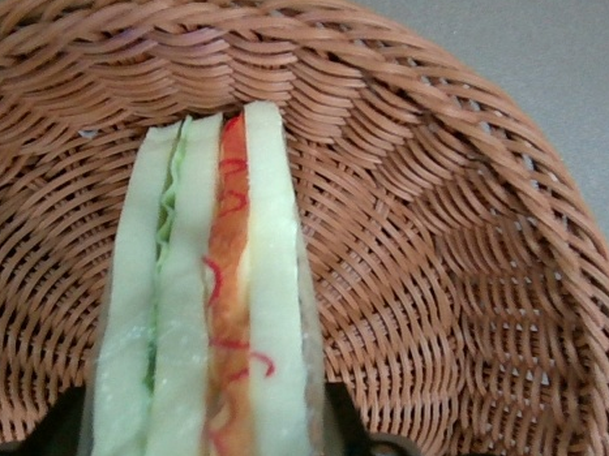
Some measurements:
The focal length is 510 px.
Operator: Say whether the surface at column 210, row 51 is located less than 28 centimetres from the camera that shot this. Write 1 for yes and 0 for no.
Robot: 1
Operator: Can you tell how far the surface at column 110, row 175 is from the camera, in cm?
Robot: approximately 17.8 centimetres
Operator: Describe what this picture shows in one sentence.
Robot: A wrapped sandwich on white bread with green and orange-red fillings sits in a brown woven basket on a grey surface, with dark gripper parts at the bottom edge.
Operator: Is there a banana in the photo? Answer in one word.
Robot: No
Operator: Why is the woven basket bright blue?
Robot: The woven basket is brown, not bright blue.
Operator: What depth would a depth sensor at the camera report for the sandwich at column 209, row 351, in cm?
Robot: approximately 11.8 centimetres
Operator: Could you tell me how far apart the sandwich at column 209, row 351 and the surface at column 325, row 26 really are, in cm?
Robot: approximately 9.1 centimetres
